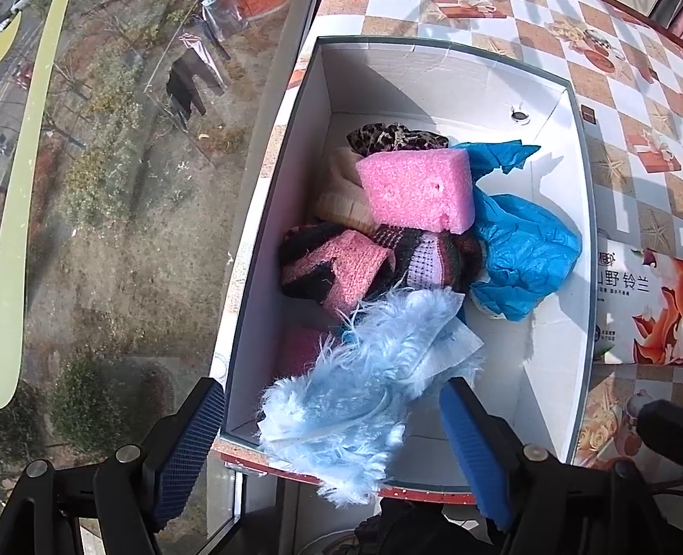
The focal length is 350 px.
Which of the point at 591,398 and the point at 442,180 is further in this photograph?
the point at 591,398

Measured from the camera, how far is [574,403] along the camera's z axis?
15.9cm

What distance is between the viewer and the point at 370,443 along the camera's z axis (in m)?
0.150

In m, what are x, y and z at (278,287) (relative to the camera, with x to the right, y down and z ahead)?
(-0.042, 0.007, 0.232)

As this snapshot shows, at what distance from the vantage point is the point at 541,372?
0.216 m

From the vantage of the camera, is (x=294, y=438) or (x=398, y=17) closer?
(x=294, y=438)

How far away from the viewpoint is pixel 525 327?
25.4cm

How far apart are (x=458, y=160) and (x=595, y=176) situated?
0.760 feet

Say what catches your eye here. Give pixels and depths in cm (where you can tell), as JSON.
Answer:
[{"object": "orange-and-white checkered tabletop", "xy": [617, 48]}, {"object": "white-walled box", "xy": [453, 77], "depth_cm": 24.1}]

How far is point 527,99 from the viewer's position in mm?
234

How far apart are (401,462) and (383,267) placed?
0.403 feet

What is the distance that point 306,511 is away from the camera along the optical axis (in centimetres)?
72.6

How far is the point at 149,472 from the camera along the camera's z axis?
0.059m

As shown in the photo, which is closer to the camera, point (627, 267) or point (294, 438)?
point (294, 438)

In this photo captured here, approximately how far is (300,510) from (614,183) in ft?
2.987

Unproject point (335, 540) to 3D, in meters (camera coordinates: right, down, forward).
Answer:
(-0.009, 0.647, 0.677)

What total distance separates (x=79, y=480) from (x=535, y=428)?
25.6 cm

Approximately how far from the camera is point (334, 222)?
0.763 feet
